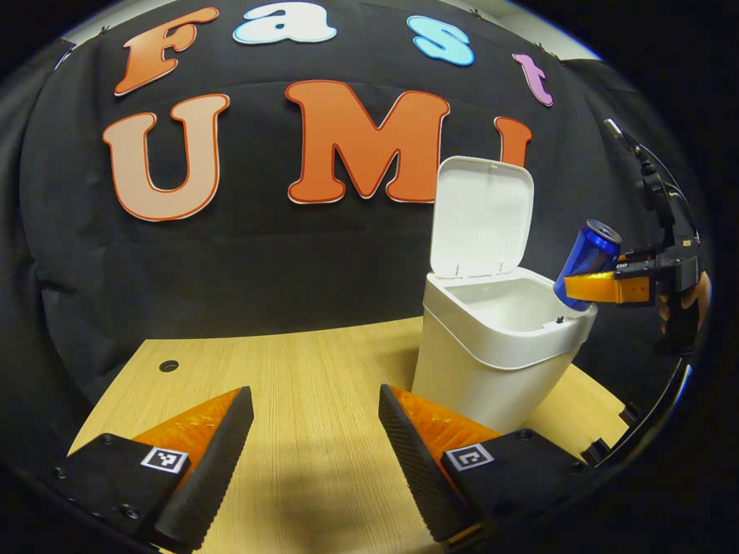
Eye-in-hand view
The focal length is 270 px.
Q: In the actual world, the spot at pixel (372, 460) is how far from the spot at pixel (458, 115) in centimeters?
A: 82.7
Q: Please report the distance between the lens and the spot at pixel (395, 274). Measure in centimeters.
A: 67.5
Q: Would the spot at pixel (114, 213) be more than 20 cm from the camera in this shot? Write 1 for yes and 0 for no.
A: 1
Q: how far the spot at pixel (114, 213) from the spot at pixel (134, 152)
Measure in centimeters.
A: 16.8
Q: The spot at pixel (199, 351) is less than 80 cm from camera, true? Write 1 for yes and 0 for no.
A: 1
Q: What's the length of the vector from the spot at pixel (113, 226) to the spot at pixel (395, 274) in centimeters?
A: 70.7
